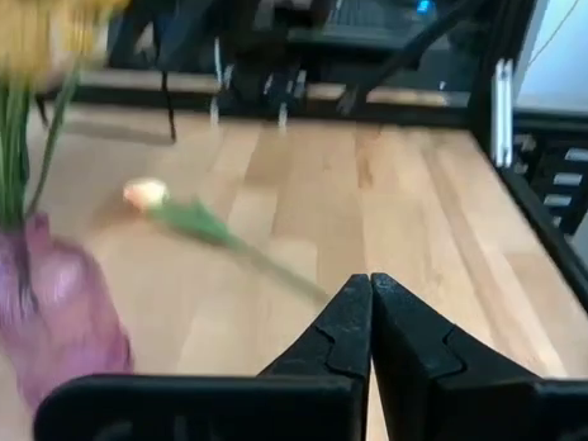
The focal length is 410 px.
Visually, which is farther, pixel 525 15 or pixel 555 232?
pixel 525 15

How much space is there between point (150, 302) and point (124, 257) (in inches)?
2.60

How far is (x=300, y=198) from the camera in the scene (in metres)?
0.47

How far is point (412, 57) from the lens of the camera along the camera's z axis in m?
0.59

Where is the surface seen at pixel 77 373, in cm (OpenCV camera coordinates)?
(-12.8, 9.1, 25.0)

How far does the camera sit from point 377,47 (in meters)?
0.85

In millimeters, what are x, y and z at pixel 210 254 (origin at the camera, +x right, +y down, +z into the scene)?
(-77, 32, 391)

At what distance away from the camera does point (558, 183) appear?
2.190ft

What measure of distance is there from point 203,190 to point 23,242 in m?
0.28

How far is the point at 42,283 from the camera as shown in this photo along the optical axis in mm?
221

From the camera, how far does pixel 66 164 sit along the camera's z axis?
0.52m

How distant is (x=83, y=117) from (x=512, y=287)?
2.060 ft

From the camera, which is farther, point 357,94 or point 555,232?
point 357,94

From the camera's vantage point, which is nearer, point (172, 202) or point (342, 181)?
point (172, 202)

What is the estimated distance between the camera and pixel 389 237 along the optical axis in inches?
16.42

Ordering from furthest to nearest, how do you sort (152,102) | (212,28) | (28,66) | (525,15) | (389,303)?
(152,102) > (525,15) > (212,28) > (28,66) > (389,303)

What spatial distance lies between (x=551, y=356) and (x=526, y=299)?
6.0 cm

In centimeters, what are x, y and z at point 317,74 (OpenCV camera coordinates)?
(5.3, -32.4, 90.8)

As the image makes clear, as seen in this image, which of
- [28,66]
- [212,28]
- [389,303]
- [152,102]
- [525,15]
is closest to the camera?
[389,303]

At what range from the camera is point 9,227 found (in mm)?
202

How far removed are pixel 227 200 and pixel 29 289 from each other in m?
0.26

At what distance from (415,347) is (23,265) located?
21.5 cm

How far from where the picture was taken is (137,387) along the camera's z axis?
36 millimetres
